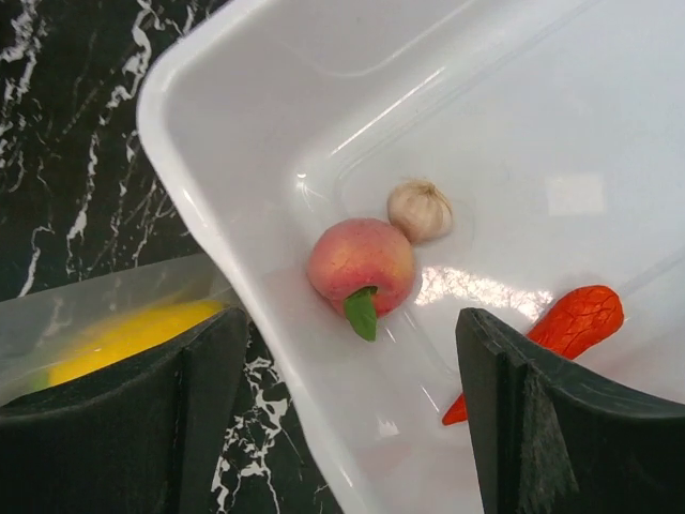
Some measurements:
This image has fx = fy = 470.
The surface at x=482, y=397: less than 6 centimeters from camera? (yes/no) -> no
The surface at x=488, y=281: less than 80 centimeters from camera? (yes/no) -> yes
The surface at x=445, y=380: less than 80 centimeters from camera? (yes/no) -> yes
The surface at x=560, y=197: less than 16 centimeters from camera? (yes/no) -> no
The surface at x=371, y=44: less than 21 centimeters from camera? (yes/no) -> no
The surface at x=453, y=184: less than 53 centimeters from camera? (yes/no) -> yes
